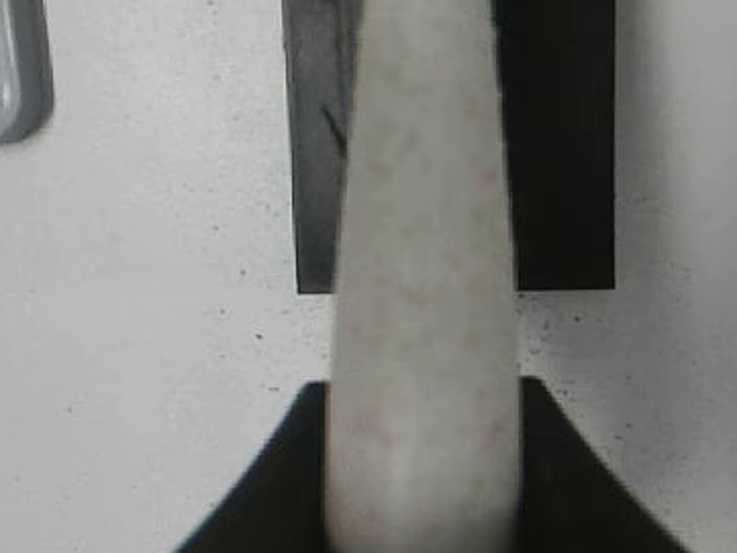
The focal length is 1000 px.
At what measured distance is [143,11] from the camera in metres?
0.247

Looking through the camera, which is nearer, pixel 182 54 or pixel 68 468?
pixel 182 54

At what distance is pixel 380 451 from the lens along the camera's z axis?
0.083 meters

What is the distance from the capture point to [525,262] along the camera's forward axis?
0.244 metres

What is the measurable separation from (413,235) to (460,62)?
0.064 feet

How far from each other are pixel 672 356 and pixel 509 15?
0.094 metres

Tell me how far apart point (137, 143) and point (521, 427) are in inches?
6.98

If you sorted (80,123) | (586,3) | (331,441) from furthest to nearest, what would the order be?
(80,123)
(586,3)
(331,441)

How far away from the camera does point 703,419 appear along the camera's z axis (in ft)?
0.826

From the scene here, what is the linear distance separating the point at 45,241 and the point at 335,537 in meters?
0.194

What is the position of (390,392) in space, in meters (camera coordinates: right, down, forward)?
(0.002, 0.010, 0.084)

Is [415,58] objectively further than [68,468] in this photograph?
No

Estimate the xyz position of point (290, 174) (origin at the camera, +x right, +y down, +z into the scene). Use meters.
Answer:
(-0.019, -0.026, 0.251)

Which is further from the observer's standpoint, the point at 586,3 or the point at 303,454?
the point at 586,3

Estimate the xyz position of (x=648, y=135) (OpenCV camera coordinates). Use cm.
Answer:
(6.8, -3.4, 24.0)

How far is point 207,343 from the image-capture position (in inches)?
10.31

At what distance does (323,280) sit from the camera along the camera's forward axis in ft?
0.829

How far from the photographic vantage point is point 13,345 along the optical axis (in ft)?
0.877

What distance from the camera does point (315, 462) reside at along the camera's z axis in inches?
3.80

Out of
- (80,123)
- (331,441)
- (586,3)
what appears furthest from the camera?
(80,123)

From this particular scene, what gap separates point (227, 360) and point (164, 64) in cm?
7.6

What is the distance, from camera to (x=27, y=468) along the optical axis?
0.274 metres

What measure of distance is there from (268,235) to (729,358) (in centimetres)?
12.0
